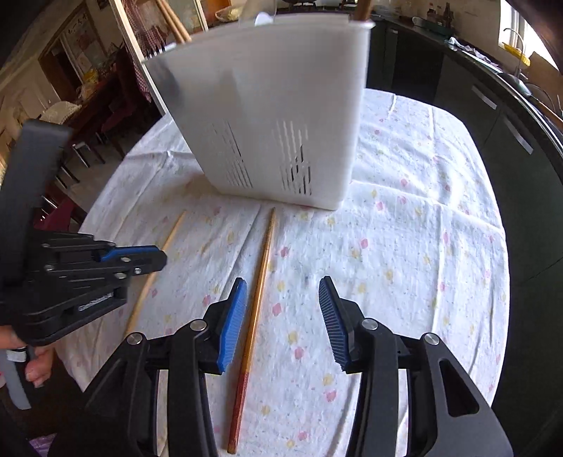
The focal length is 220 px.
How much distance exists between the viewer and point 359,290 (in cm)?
15.8

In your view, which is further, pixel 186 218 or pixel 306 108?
pixel 186 218

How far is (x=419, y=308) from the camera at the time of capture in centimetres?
14.1

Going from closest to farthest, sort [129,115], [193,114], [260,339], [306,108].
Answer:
[306,108] → [193,114] → [260,339] → [129,115]

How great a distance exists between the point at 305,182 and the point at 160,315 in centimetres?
17.4

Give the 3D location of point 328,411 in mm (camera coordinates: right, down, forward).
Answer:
(36, 132, 116)

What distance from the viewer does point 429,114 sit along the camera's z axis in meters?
0.26

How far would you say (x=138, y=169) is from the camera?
28.2cm

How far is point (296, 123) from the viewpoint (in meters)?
0.12

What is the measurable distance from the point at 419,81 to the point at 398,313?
1167 millimetres

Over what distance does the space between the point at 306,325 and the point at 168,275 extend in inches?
5.31

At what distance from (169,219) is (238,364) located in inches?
6.53

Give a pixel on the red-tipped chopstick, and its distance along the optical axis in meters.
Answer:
[254,315], 0.159 meters

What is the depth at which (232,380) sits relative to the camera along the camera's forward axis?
5.35 inches

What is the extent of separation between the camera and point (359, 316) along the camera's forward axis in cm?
8.4

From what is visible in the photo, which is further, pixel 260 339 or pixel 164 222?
pixel 164 222

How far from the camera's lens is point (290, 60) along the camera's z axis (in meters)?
0.08

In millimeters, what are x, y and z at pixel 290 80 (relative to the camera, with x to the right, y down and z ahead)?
(5, -76, 89)
